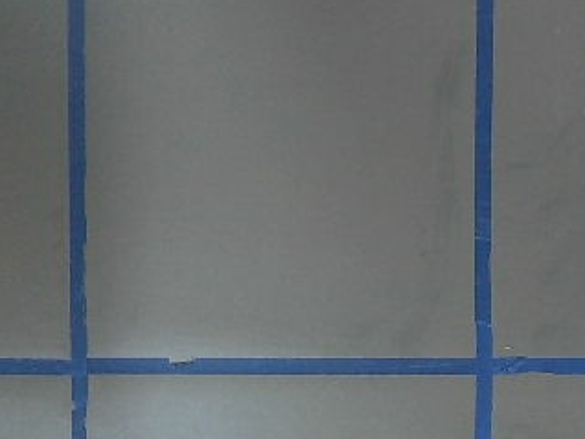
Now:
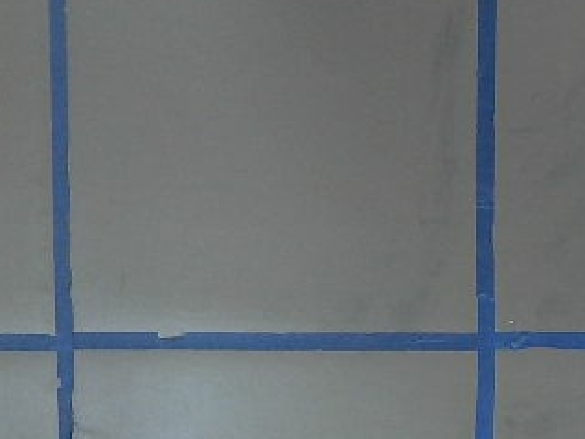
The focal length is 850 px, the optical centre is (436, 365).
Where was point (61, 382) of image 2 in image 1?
[75, 405]
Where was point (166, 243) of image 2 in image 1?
[177, 272]
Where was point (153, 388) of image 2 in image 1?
[164, 411]
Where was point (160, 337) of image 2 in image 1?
[171, 362]
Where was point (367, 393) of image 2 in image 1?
[369, 416]
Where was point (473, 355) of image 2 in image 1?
[472, 379]
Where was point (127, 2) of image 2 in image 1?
[143, 44]
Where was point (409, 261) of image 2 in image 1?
[410, 290]
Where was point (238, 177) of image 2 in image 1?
[247, 209]
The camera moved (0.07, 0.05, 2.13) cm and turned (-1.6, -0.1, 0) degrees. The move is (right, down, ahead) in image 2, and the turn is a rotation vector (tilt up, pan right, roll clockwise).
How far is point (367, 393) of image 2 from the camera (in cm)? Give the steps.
Match in image 1: (369, 416)
Lens distortion: small
With the camera's turn undone = (369, 416) rotated by (1.6, 0.1, 0) degrees = (371, 392)
Shift in x = 371 - 367 = 4 px, too small to triangulate
Depth by eye ≈ 50.1 cm
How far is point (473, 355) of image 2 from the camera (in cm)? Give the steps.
Match in image 1: (472, 379)
Lens distortion: small
With the camera's turn undone = (472, 379) rotated by (1.6, 0.1, 0) degrees = (473, 355)
Shift in x = 473 - 473 = 0 px, too small to triangulate
Depth by eye ≈ 49.9 cm
